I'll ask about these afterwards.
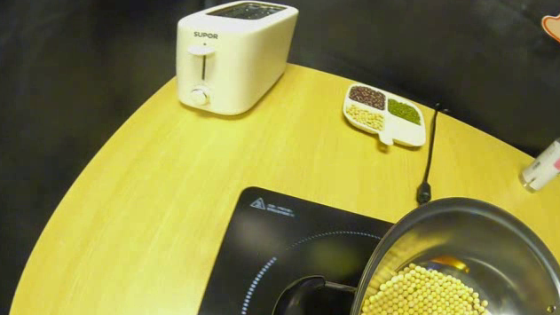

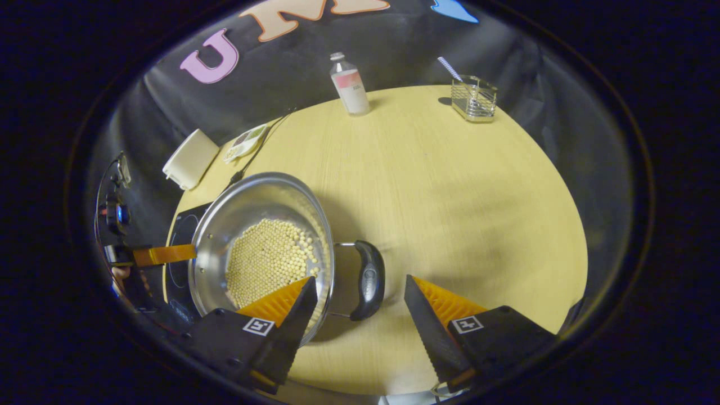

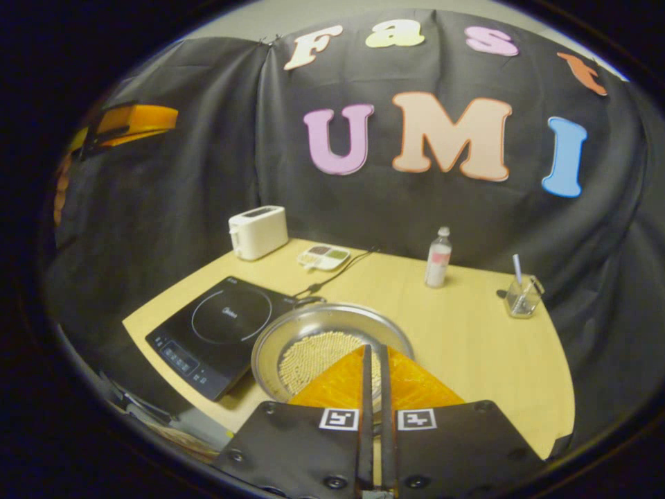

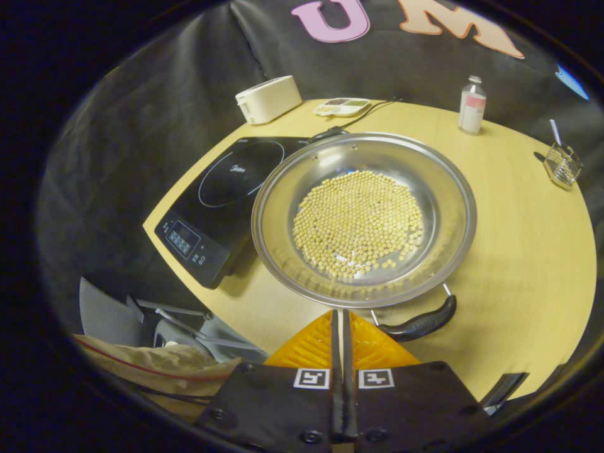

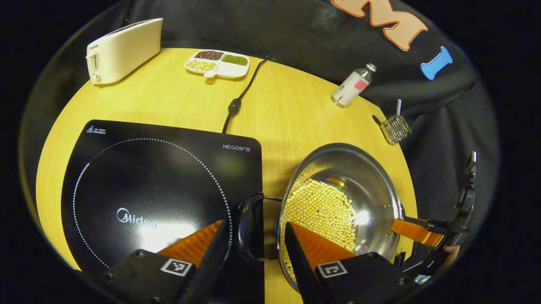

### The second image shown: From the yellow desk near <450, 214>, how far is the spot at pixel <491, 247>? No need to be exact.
8 cm

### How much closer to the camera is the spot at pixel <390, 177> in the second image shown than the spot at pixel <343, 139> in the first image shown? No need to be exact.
17 cm

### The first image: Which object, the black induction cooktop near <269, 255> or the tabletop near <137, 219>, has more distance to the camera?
The tabletop

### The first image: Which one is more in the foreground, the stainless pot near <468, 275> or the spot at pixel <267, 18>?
The stainless pot near <468, 275>

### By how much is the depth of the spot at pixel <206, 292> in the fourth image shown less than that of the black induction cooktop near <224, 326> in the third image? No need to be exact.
11 cm

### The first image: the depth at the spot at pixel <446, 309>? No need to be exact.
18 cm

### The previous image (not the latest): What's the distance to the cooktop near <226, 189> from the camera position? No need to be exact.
36 cm

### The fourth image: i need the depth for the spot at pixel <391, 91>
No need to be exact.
53 cm

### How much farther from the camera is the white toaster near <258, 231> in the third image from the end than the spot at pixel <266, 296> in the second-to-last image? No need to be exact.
53 cm

